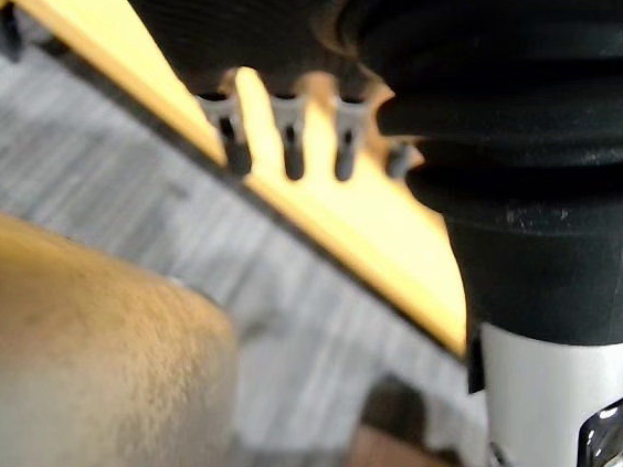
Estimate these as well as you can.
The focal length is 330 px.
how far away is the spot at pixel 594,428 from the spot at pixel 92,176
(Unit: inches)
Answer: around 21.8 inches
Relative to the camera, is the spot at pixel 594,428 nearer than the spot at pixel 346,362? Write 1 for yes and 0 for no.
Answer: 1
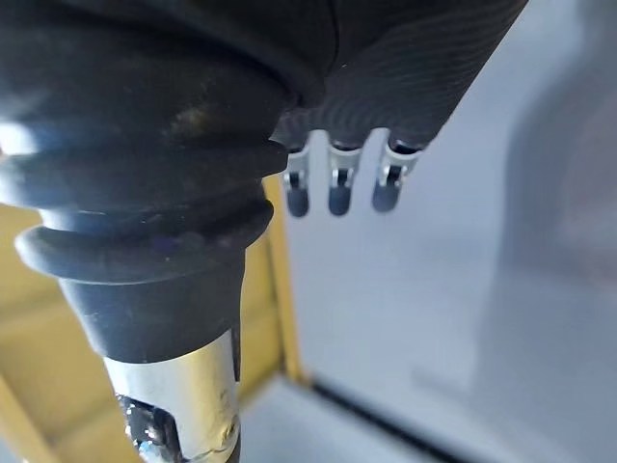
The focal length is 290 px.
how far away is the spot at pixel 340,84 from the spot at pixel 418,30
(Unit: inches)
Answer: around 0.9 inches
